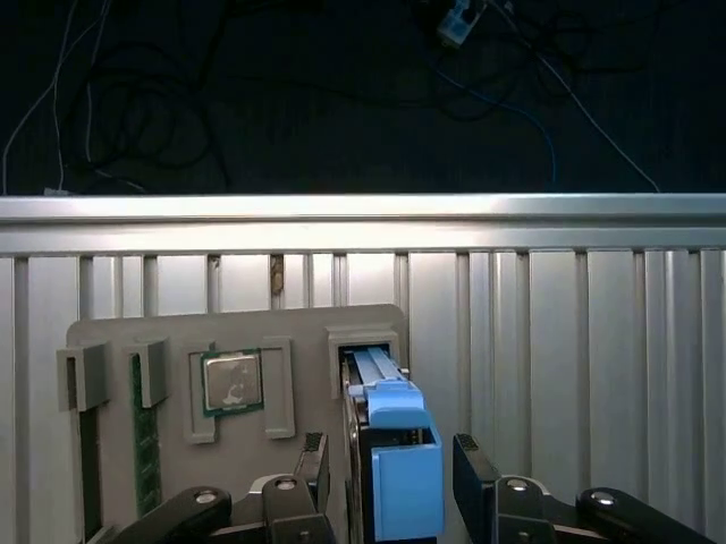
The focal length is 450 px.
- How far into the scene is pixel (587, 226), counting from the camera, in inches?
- 11.6 inches
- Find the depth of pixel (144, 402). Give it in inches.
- 9.8 inches
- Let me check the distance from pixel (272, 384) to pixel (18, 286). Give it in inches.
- 6.8 inches
